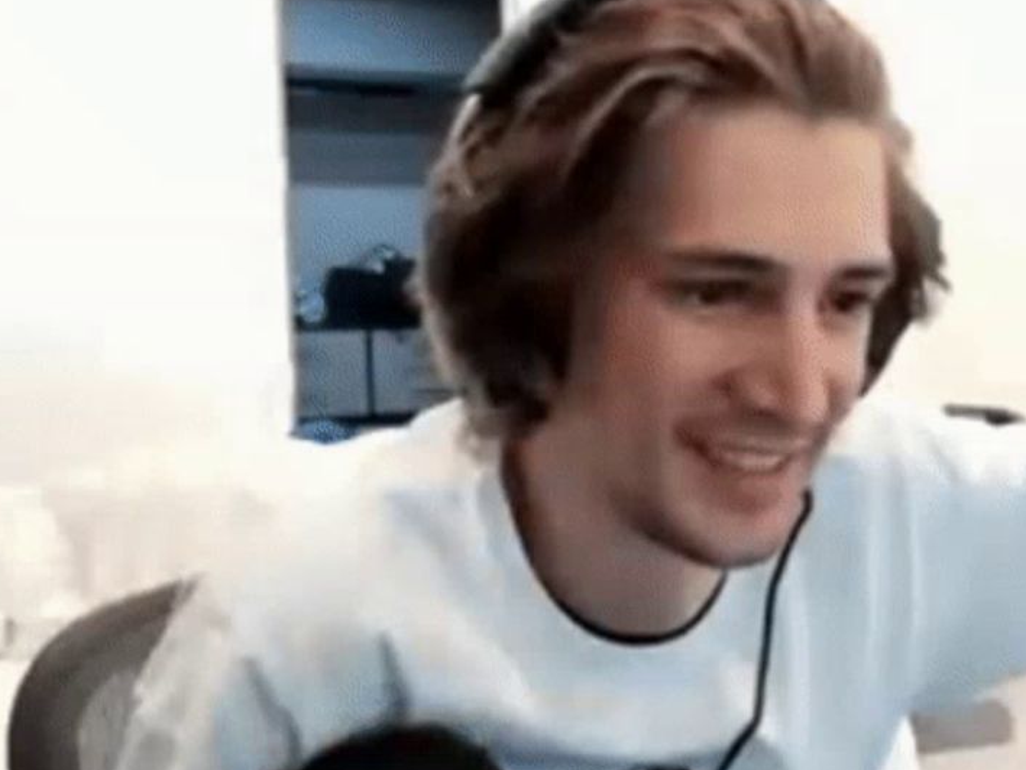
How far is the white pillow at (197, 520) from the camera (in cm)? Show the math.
Edges: (61, 532), (320, 450)
Actual size: about 24.6 cm
Size in the image = sqrt((320 - 61)^2 + (532 - 450)^2) = 272 px
Focal length: about 1730 px
Depth = focal length * actual size / size in the image = 1730 * 24.6 / 272 = 156.5 cm
